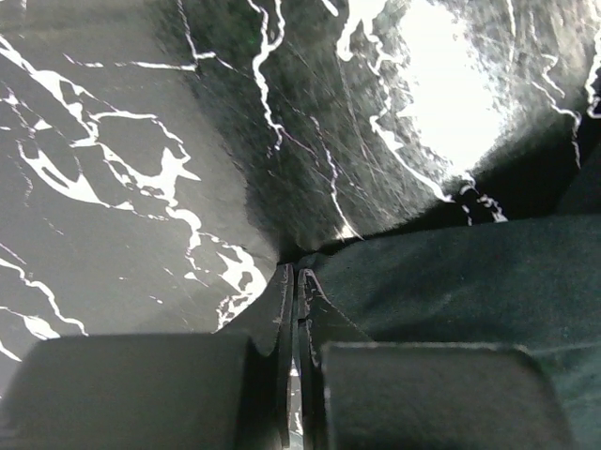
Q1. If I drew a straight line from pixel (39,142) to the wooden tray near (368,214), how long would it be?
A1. not in this picture

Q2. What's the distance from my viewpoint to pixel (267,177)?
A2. 13.0 cm

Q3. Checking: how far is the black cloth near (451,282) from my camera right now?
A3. 13.7 cm

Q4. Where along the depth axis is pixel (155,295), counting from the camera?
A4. 16.1 cm

